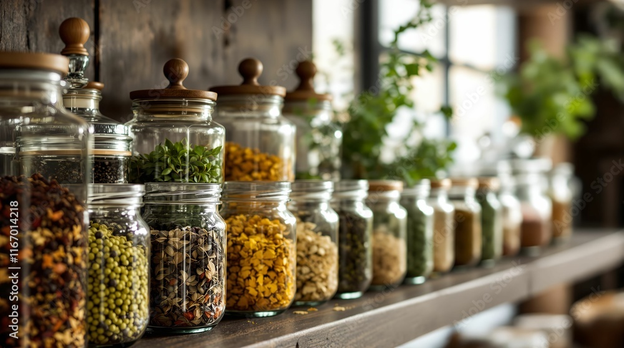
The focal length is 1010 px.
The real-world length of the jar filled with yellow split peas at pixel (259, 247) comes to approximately 13 centimetres.
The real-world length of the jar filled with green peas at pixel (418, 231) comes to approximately 13 centimetres.
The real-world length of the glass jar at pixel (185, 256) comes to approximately 13 centimetres.
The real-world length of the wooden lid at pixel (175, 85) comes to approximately 8 centimetres.
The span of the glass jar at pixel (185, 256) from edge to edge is 6 centimetres.
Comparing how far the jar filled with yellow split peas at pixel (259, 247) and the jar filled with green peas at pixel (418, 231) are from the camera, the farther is the jar filled with green peas.
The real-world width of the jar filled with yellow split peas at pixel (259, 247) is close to 7 centimetres.
